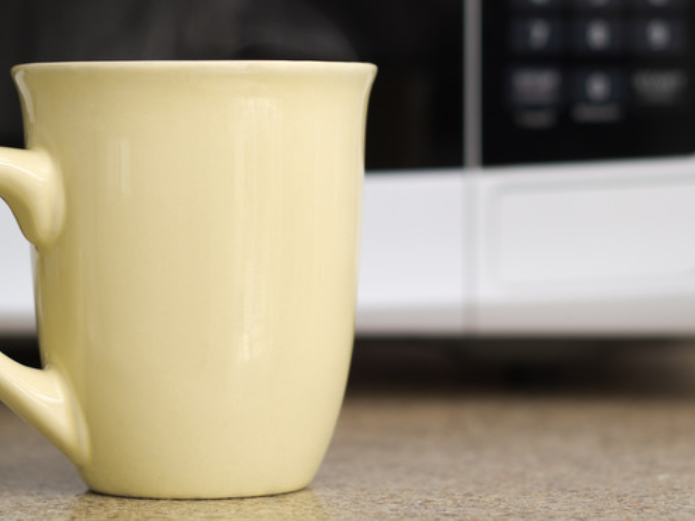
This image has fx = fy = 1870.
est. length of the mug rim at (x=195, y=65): 92 mm
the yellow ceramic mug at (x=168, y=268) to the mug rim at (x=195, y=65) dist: 52 mm
